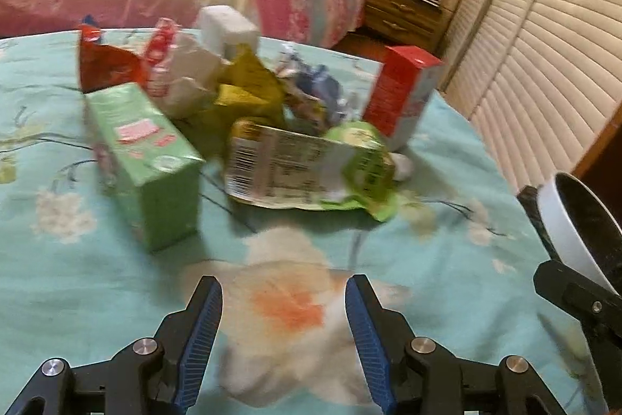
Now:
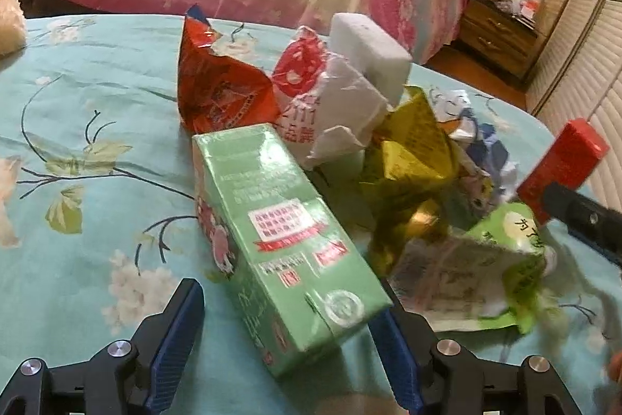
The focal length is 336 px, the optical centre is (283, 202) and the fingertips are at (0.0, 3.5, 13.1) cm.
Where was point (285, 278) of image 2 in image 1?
[133, 156]
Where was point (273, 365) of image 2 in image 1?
[141, 234]
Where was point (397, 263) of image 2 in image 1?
[232, 162]
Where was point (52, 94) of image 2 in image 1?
out of view
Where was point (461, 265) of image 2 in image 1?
[289, 158]
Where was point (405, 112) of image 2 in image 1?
[239, 63]
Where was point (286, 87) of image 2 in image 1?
[151, 61]
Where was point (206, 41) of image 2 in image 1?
[93, 37]
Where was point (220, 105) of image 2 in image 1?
[108, 83]
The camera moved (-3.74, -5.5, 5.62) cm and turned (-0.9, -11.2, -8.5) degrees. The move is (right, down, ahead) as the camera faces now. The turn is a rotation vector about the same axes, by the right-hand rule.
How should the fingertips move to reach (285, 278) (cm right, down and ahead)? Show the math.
Same point in image 1: (133, 156)
Lens distortion: noticeable, but triangulation still works here
Corrected for the turn = (133, 156) rotated by (0.9, 11.2, 8.5) degrees = (214, 138)
Disparity in y = 138 - 278 = -140 px
Pixels from centre = 138 - 202 = -64 px
Depth = (focal length * move down - pixels from centre * move ahead) / disparity = (336 * (-5.5) - (-64) * 5.62) / (-140) = (-1848 - (-359.68)) / (-140) = -1488.32 / (-140) = 10.6 cm
Right of the camera = (x - centre x) * depth / focal length = (285 - 283) * 10.6 / 336 = 0.1 cm
Down from the camera = (y - centre y) * depth / focal length = (278 - 202) * 10.6 / 336 = 2.4 cm
Offset = (right, down, depth) - fingertips = (0.1, 2.4, 10.6) - (0.0, 3.5, 13.1) = (0.1, -1.1, -2.5) cm
Between the fingers? maybe
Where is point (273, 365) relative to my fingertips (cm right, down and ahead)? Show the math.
Same point in image 1: (141, 234)
Lens distortion: too large to triangulate
Depth: about 11.4 cm
Right of the camera: about -0.4 cm
Down from the camera: about 6.1 cm
Offset = (right, down, depth) - fingertips = (-0.4, 6.1, 11.4) - (0.0, 3.5, 13.1) = (-0.4, 2.6, -1.7) cm
Between the fingers? no
